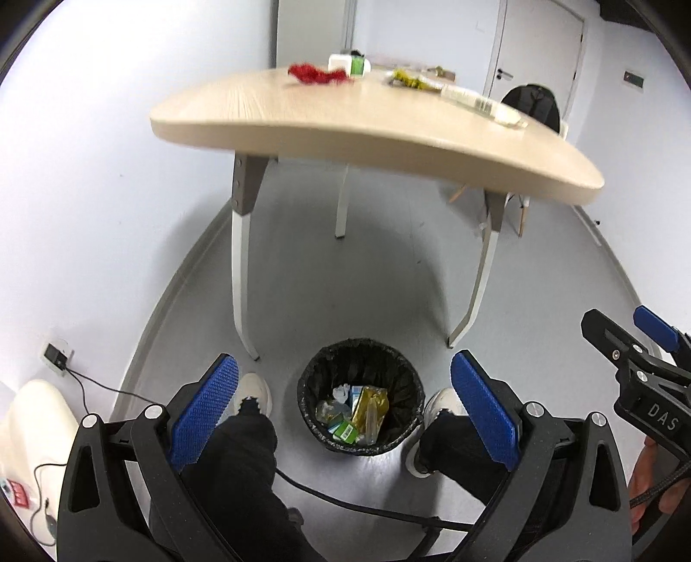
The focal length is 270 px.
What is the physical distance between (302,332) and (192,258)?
0.589 meters

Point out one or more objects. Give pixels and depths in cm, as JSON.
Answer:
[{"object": "shiny gold foil packet", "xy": [367, 409], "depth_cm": 62.5}, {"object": "small green carton", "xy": [344, 430], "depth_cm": 51.8}, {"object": "counter", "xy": [367, 126], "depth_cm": 13.1}]

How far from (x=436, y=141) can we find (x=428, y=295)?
0.933m

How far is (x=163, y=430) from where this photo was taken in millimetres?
62

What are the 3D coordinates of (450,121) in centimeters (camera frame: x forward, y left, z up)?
(17.3, -8.7, 13.2)

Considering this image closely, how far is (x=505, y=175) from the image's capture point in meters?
0.135

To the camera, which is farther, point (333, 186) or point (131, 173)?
point (333, 186)

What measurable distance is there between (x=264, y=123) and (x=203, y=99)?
0.605 ft

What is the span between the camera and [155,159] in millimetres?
636

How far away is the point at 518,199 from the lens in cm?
170.7

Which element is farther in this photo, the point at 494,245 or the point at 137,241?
the point at 137,241

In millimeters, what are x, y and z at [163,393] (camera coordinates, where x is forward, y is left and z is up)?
(664, 579, -354)

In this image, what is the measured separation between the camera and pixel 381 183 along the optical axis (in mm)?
1558

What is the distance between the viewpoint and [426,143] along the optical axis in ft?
0.418

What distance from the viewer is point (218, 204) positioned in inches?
45.06

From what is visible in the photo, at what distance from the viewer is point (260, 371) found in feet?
2.509

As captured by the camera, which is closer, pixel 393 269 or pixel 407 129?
pixel 407 129

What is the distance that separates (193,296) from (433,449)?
95.2 centimetres
